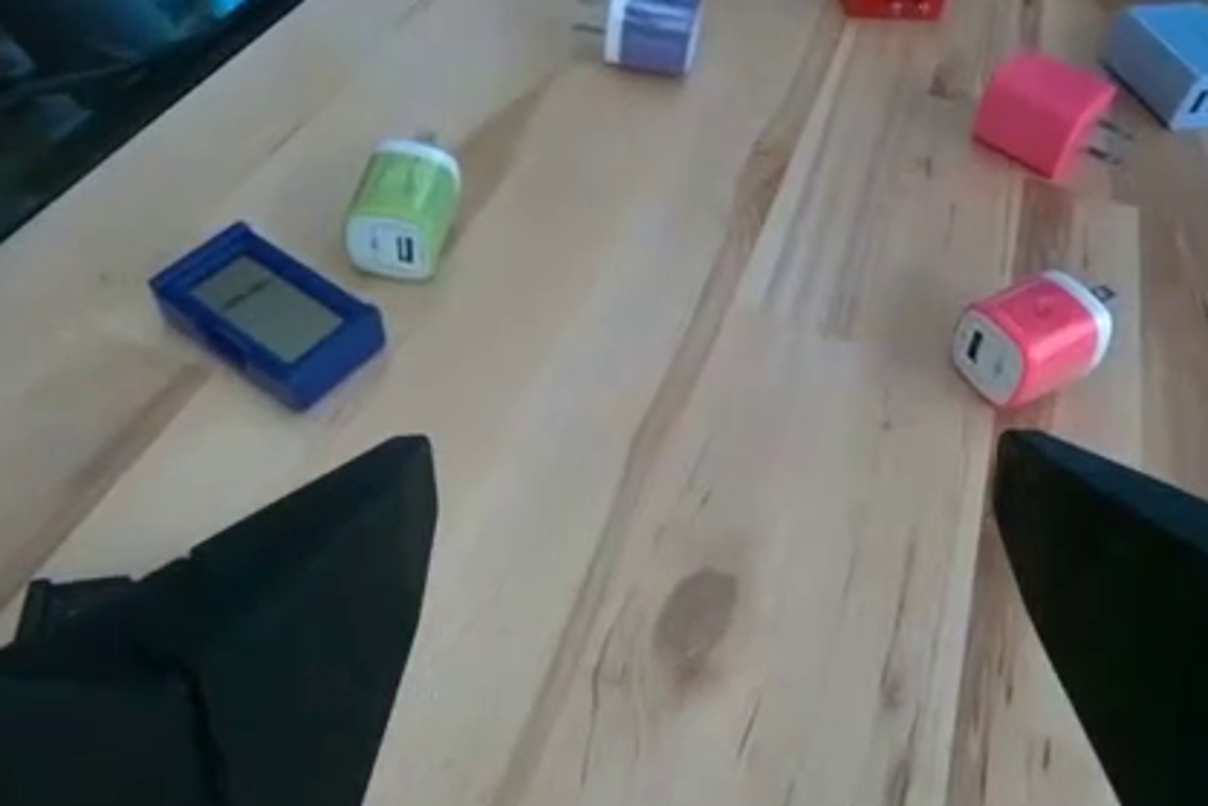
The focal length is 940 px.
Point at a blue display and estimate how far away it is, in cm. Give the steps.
Pixel: (244, 301)
Edge pixels: (232, 362), (302, 264)
Size in pixels = √((302 - 232)² + (362 - 264)²) = 120 px
Physical size ≈ 3.6 cm
Depth = focal length · physical size / size in pixels = 940 · 3.6 / 120 = 28.2 cm
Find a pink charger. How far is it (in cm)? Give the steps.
Pixel: (1036, 333)
Edge pixels: (962, 371), (1109, 303)
Size in pixels = √((1109 - 962)² + (371 - 303)²) = 162 px
Physical size ≈ 4.7 cm
Depth = focal length · physical size / size in pixels = 940 · 4.7 / 162 = 27.3 cm
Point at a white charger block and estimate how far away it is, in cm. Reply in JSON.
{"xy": [1183, 59], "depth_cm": 38.9}
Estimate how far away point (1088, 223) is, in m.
0.35
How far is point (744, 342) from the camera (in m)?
0.30
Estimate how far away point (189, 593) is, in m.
0.07
